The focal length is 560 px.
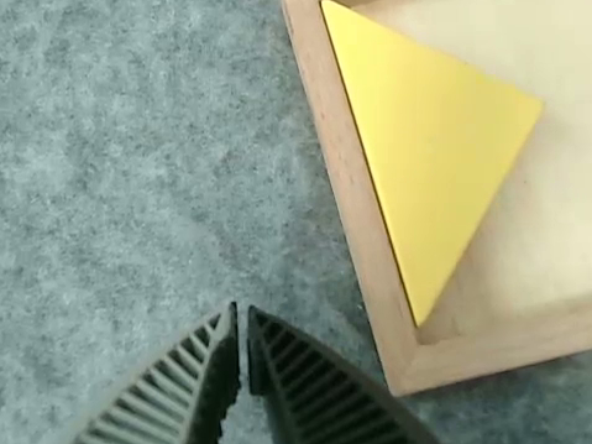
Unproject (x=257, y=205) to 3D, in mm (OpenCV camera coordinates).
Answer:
(-10, -4, 146)

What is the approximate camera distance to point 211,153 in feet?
0.494

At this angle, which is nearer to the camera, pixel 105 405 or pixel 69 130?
pixel 105 405

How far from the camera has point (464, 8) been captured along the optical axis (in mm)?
153

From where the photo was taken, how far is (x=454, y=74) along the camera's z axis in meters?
0.142

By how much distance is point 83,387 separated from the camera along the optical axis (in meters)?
0.138

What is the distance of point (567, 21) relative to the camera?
149 millimetres

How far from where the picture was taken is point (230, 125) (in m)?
0.152

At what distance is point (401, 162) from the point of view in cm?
13.8

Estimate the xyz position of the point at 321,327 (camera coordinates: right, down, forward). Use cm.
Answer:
(0.6, 2.6, 13.6)

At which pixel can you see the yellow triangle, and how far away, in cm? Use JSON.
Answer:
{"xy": [428, 168], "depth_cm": 13.7}

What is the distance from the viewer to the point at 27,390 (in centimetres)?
13.9

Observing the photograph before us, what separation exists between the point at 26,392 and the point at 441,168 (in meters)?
0.117

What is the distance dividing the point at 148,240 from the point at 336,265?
0.163 feet

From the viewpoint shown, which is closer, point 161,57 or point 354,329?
point 354,329

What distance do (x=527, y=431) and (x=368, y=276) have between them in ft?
0.163

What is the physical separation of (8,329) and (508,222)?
0.427ft

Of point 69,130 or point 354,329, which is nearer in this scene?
point 354,329
